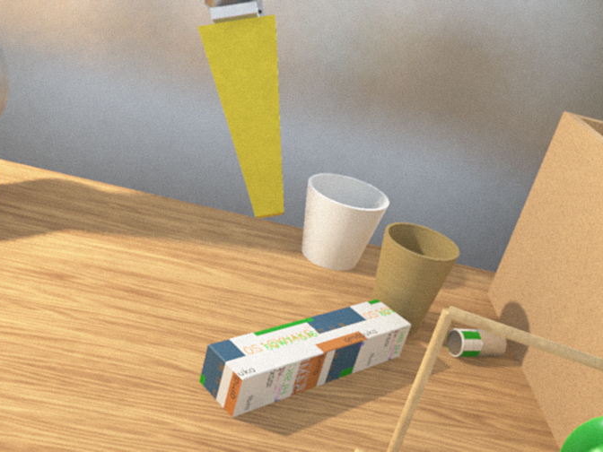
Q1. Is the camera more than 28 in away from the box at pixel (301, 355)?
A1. no

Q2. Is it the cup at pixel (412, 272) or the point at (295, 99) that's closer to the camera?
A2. the cup at pixel (412, 272)

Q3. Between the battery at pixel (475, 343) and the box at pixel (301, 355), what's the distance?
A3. about 8 in

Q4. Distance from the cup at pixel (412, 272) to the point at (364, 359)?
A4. about 4 in

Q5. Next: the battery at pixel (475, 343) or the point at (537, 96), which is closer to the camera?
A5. the battery at pixel (475, 343)

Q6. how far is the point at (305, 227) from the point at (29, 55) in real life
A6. about 23 in

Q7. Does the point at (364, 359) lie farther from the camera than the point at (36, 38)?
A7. no

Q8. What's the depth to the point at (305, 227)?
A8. about 30 in

